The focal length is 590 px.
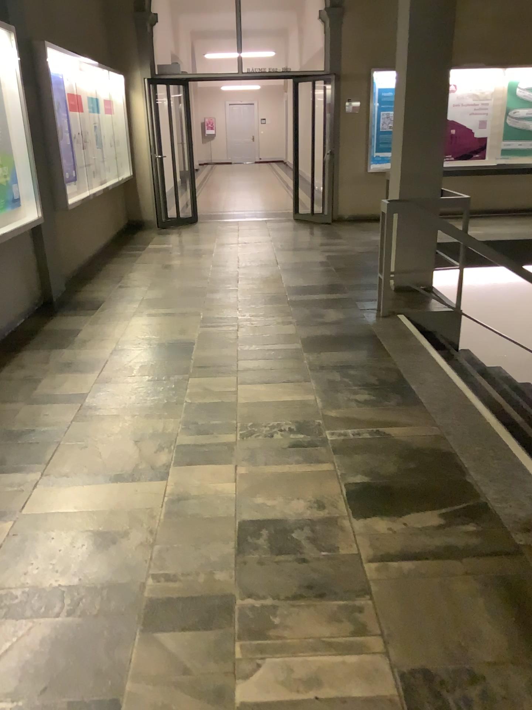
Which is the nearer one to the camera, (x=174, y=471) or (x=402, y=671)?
(x=402, y=671)

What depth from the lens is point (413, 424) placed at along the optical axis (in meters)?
3.06

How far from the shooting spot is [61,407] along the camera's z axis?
10.9 feet

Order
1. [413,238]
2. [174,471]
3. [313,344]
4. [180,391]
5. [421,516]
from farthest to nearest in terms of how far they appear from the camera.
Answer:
[413,238] > [313,344] > [180,391] > [174,471] > [421,516]

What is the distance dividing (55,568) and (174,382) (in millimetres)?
1625

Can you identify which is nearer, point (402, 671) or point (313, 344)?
point (402, 671)

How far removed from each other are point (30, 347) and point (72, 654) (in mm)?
2929

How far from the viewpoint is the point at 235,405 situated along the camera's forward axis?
3.30 metres

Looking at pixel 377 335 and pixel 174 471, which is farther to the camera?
pixel 377 335

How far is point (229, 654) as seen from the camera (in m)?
1.73

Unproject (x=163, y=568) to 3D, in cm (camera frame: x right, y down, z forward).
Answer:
(-36, 78, 207)

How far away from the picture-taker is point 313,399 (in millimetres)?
3355

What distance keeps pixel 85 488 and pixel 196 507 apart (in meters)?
0.52

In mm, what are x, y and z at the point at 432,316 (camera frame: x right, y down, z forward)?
(1350, -250, 4734)

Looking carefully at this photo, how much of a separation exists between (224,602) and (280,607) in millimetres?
183

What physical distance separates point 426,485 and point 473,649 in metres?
0.85

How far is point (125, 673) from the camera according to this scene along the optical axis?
167 centimetres

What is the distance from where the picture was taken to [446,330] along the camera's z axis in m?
4.72

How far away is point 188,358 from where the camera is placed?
3980 millimetres

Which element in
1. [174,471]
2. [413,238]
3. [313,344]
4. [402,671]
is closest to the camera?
[402,671]

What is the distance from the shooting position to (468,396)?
11.1 ft

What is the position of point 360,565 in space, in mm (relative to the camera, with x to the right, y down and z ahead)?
(337, 771, 2072)

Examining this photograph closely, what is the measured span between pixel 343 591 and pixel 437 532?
0.49 m
